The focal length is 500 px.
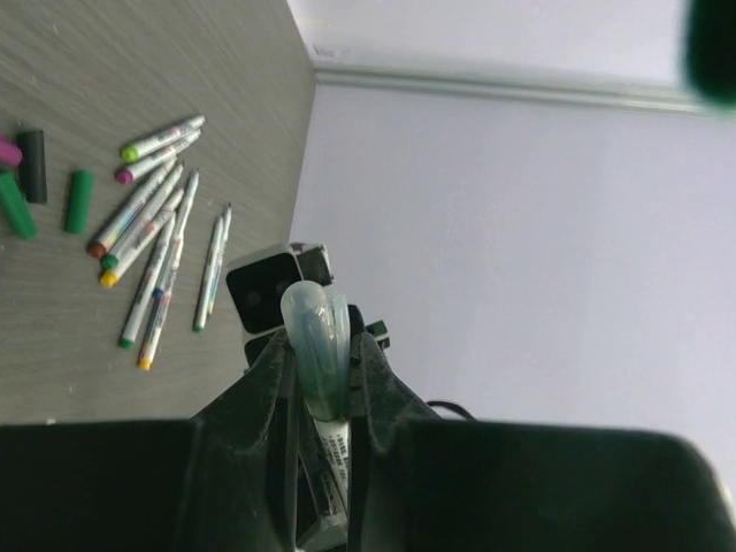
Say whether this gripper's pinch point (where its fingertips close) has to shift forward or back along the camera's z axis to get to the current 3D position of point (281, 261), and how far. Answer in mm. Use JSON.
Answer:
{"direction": "forward", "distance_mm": 126}

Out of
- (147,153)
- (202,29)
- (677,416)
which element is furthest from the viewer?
(677,416)

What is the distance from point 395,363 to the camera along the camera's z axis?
83.2cm

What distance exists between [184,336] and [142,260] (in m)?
0.125

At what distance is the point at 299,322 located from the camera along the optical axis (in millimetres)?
119

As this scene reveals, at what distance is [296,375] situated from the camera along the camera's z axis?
10.2 cm

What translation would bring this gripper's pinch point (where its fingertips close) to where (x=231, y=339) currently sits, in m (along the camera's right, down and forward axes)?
(-0.165, 0.065, 0.492)

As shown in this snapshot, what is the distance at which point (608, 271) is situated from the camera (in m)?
0.830

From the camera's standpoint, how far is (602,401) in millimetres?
811

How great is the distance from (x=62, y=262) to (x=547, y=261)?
0.722m

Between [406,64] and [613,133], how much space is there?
1.186 ft

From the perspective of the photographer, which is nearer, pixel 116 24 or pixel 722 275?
pixel 116 24

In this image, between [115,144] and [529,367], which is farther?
[529,367]

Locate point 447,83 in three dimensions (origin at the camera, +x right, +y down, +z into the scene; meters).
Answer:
(0.134, -0.328, 0.860)

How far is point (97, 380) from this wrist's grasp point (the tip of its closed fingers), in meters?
0.297

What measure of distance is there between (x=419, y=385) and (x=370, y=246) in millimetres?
246

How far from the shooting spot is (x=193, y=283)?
0.505 meters

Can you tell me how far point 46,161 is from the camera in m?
0.284

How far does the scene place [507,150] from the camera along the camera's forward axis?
0.858m

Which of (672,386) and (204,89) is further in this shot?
(672,386)

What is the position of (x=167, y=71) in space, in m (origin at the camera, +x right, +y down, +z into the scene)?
(-0.168, -0.170, 0.401)

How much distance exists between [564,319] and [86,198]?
72.8cm

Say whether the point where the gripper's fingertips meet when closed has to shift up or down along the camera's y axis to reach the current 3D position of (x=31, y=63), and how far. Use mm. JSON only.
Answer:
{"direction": "up", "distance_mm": 138}

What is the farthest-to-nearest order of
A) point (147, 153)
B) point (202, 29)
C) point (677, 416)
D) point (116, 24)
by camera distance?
point (677, 416) > point (202, 29) > point (147, 153) > point (116, 24)

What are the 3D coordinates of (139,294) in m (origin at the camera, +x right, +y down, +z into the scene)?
(-0.191, 0.016, 0.400)

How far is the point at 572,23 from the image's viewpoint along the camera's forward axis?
27.38 inches

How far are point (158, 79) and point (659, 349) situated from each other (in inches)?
31.73
